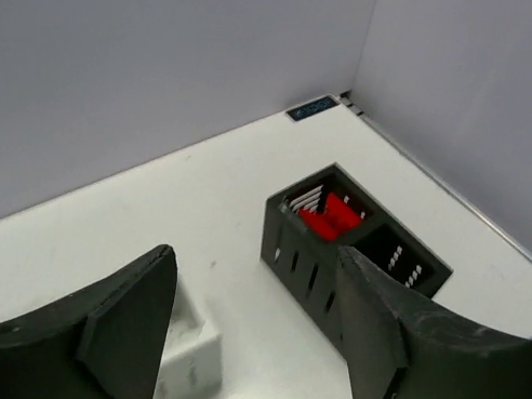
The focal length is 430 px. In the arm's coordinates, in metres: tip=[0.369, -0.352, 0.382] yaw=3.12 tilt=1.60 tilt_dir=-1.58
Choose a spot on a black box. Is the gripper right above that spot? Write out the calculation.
Black box: pixel (301, 257)
Spot straight below the gripper: below the image
Offset right in the image ≈ 0.065 m
Offset up in the image ≈ 0.186 m
Image right, in the arm's axes = (cos(yaw), sin(yaw)) = (cos(3.12), sin(3.12)) = (-1.000, 0.022)
Image up, in the arm's axes = (-sin(yaw), cos(yaw)) = (-0.022, -1.000)
Move = offset right * image right + offset up * image up = 0.065 * (-1.000, 0.022) + 0.186 * (-0.022, -1.000) = (-0.069, -0.185) m
Target = tip + move = (0.369, -0.352) + (-0.069, -0.185) = (0.300, -0.537) m
Length of the move = sqrt((-0.069)^2 + (-0.185)^2) = 0.197 m
Lined up (within 0.02 m)? 0.197 >= 0.02, so no
